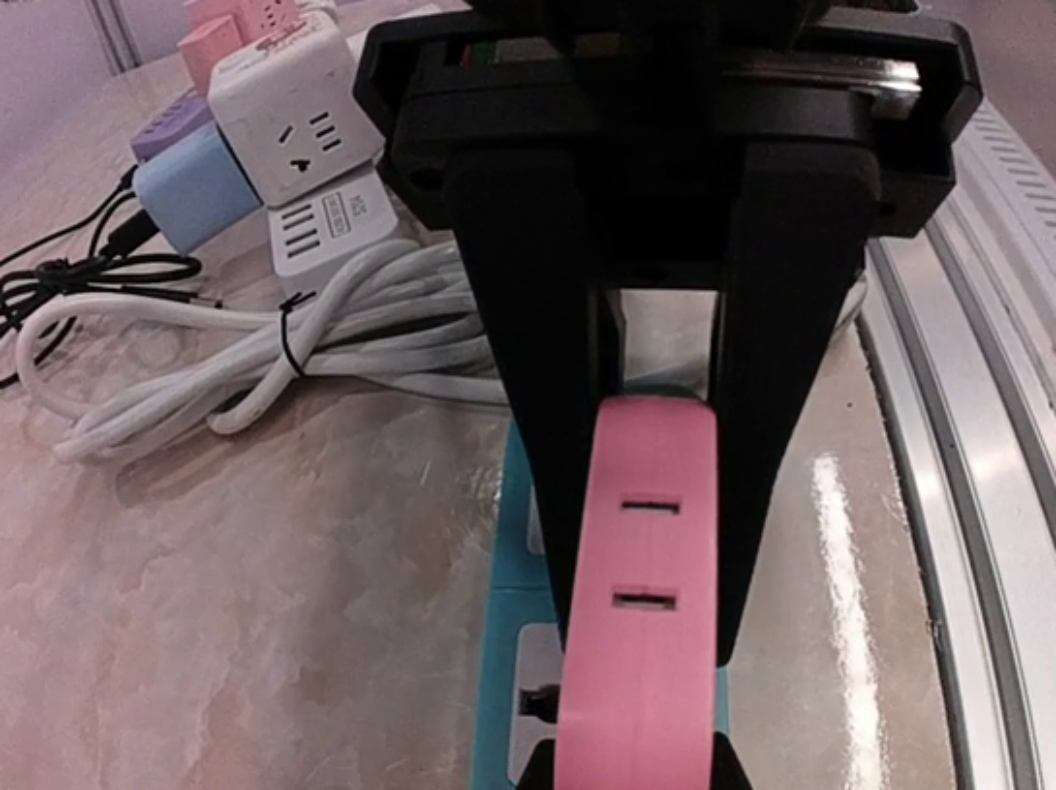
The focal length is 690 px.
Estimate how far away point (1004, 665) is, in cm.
14.5
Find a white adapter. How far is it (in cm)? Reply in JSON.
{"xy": [295, 128], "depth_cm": 21.8}
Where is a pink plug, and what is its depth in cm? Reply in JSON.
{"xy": [636, 729], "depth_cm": 6.6}
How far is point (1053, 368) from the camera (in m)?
0.20
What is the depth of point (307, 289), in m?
0.22
